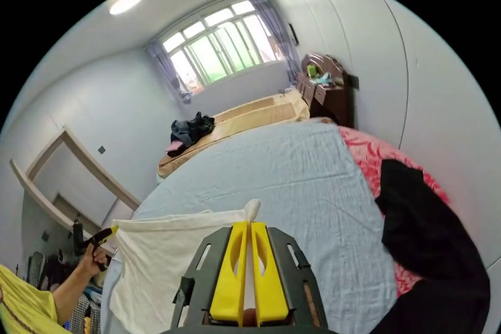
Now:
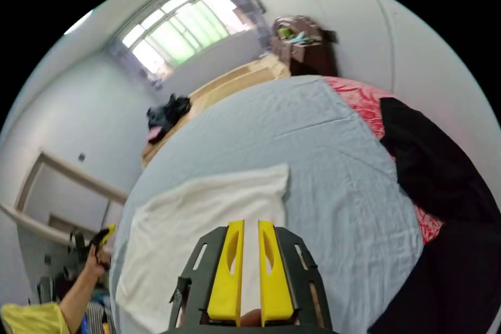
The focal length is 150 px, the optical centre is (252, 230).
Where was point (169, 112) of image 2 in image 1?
[193, 130]
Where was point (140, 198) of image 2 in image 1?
[151, 210]
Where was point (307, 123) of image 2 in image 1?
[314, 175]
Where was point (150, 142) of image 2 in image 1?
[169, 154]
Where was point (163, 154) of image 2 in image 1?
[181, 172]
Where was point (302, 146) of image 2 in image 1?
[305, 198]
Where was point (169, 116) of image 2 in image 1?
[192, 133]
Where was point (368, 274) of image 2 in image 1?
[341, 318]
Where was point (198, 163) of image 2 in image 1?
[213, 193]
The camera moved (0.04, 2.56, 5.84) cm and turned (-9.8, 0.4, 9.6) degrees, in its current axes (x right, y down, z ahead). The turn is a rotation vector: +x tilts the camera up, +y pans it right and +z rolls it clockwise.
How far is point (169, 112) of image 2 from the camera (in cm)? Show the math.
In image 1: (193, 130)
Lens distortion: too large to triangulate
Depth ~ 174.5 cm
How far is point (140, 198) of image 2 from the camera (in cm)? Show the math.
In image 1: (151, 210)
Lens distortion: too large to triangulate
Depth ~ 66.4 cm
